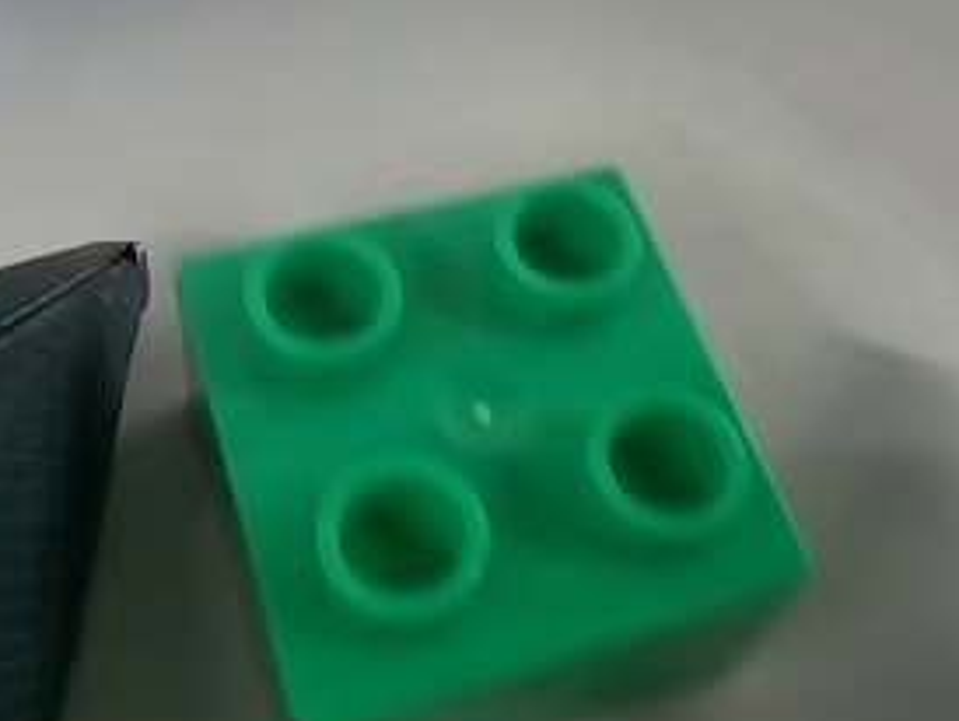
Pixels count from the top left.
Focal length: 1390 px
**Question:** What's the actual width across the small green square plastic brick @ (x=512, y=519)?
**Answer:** 3.1 cm

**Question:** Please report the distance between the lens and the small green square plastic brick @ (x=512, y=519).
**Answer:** 8.2 cm

